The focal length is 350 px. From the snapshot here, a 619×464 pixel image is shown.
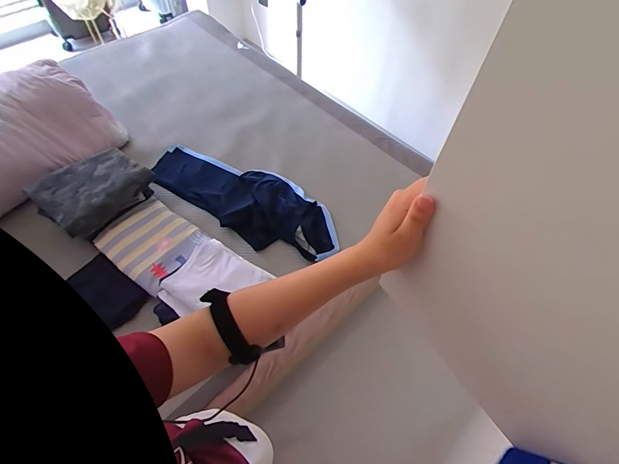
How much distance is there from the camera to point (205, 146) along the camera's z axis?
1501 mm

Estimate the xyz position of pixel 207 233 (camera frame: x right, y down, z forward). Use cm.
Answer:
(-35.2, 0.4, 120.8)

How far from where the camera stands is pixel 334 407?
89.80 inches

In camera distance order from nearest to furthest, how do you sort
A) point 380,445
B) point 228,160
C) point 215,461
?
point 215,461, point 228,160, point 380,445

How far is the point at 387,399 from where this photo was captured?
7.142 feet

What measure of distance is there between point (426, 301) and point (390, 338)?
34.0cm

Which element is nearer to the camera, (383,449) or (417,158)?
(417,158)

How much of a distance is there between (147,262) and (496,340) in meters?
1.882

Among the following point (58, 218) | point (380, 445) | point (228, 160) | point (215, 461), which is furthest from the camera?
point (380, 445)

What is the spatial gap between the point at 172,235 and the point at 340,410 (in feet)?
5.657

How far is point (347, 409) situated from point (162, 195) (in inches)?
69.86

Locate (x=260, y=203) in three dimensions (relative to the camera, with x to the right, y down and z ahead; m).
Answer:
(-0.169, -0.099, 1.219)

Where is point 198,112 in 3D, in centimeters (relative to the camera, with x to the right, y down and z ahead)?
(-48.2, -52.1, 152.8)

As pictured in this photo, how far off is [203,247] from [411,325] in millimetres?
1586

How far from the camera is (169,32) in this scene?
6.329 ft

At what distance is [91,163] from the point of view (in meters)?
1.180

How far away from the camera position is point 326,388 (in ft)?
7.623

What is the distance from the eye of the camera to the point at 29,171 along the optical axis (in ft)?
4.024

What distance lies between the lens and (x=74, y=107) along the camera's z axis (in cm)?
135.4

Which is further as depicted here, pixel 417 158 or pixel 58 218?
pixel 417 158

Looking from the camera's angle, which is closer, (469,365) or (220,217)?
(220,217)

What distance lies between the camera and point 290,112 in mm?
1605

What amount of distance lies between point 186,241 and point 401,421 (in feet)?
5.716
